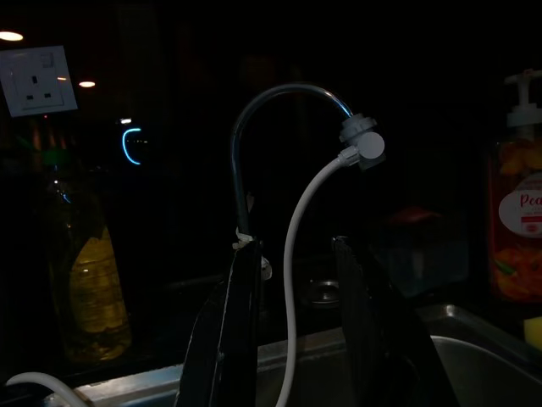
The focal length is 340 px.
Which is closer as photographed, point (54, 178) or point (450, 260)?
point (54, 178)

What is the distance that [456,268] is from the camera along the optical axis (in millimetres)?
476

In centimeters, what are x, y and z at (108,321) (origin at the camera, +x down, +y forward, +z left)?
(15.2, 41.4, 20.1)

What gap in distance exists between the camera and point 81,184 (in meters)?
0.394

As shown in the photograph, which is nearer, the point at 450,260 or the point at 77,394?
the point at 77,394

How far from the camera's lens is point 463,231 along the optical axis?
1.544 feet

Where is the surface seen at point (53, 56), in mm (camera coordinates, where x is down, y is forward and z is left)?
(-175, 421, 272)

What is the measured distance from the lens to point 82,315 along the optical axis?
0.411 m

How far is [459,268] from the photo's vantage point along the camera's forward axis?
477 millimetres

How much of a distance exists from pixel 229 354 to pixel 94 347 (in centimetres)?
43.3

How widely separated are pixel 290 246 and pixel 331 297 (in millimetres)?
132

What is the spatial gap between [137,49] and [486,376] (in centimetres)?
56.4

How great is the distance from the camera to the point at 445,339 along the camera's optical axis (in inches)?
16.09

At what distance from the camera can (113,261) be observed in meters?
0.408

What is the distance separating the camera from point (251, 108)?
39.6 centimetres

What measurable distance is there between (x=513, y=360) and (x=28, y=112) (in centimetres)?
62.6

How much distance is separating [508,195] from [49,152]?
1.714 feet

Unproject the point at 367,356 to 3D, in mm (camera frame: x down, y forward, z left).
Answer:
(33, 71, -20)

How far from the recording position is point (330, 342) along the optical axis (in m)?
0.417
